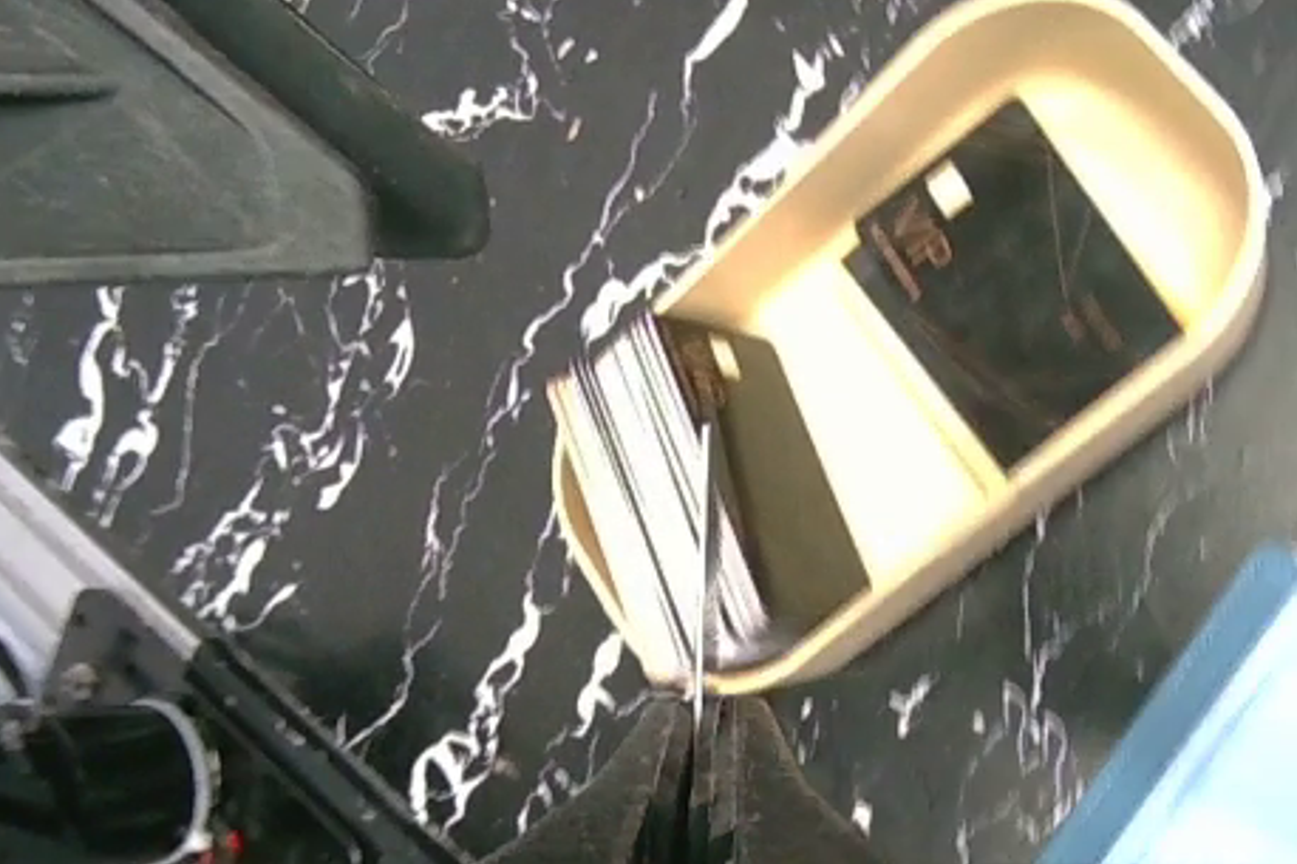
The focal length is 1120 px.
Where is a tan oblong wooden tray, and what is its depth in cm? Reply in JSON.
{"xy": [1159, 148], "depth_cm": 27.0}
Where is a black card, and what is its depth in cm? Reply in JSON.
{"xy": [989, 262], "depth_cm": 28.9}
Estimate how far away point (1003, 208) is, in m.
0.287
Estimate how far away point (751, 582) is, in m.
0.265
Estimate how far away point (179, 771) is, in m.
0.407
